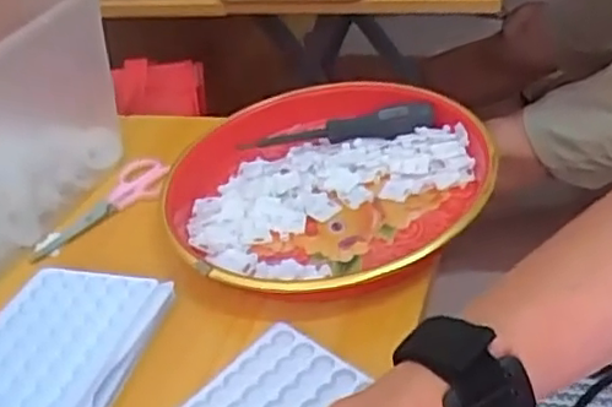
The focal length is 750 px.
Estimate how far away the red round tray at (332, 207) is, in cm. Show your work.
Endpoints: (164, 219), (496, 158)
True size ≈ 22.8 cm
Apparent size = √((496 − 164)² + (219 − 158)²) = 338 px
Depth = focal length × true size / apparent size = 750 × 22.8 / 338 = 50.6 cm
